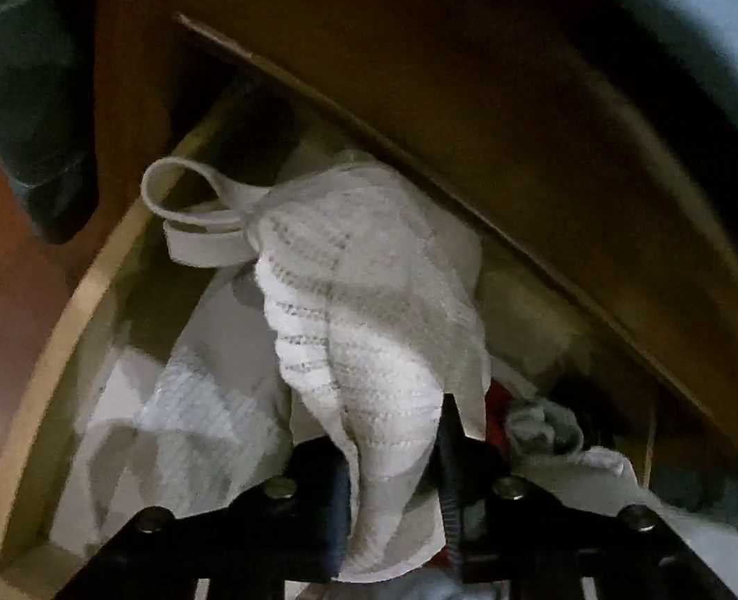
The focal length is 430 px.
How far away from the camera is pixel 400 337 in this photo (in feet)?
0.344

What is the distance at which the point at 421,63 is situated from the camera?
0.295ft

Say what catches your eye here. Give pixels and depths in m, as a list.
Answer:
- wooden drawer (45, 366): 0.113 m

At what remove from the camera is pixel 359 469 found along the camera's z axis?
0.097m

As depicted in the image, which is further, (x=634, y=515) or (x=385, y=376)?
(x=385, y=376)

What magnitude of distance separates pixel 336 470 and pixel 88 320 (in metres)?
0.100

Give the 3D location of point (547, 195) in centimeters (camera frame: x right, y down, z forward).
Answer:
(5.0, -2.9, 11.1)

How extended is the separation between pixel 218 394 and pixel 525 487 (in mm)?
140

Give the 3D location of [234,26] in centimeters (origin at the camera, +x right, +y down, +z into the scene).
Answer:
(-3.8, -7.5, 9.8)

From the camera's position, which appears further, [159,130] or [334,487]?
[159,130]

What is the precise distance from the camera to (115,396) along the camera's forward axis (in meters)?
0.180

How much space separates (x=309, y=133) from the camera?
10.21 inches

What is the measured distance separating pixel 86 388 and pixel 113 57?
0.132 metres

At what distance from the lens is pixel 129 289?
162 millimetres

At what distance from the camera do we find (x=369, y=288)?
10.6 centimetres

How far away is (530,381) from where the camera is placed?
301 millimetres

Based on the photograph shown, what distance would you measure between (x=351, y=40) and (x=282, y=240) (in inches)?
2.07

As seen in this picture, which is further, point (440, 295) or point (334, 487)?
point (440, 295)
